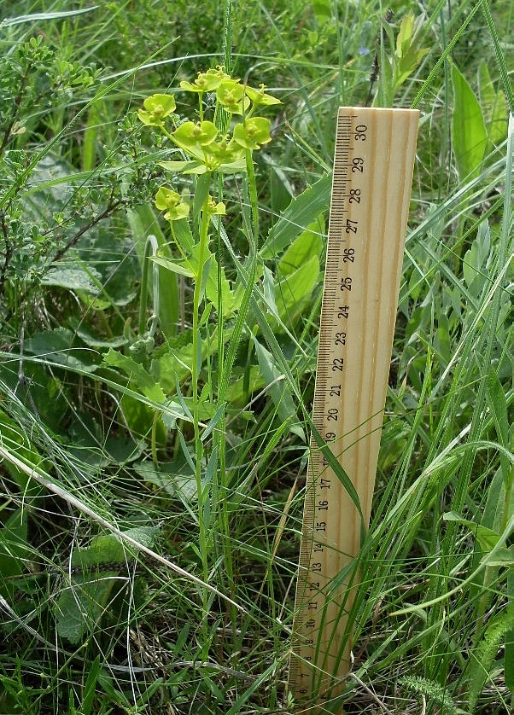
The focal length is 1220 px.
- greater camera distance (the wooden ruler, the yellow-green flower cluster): the wooden ruler
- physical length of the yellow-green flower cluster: 0.057 m
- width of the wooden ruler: 0.026 m
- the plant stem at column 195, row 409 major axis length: 0.174 m
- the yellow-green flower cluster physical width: 0.040 m
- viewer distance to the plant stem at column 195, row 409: 0.472 m
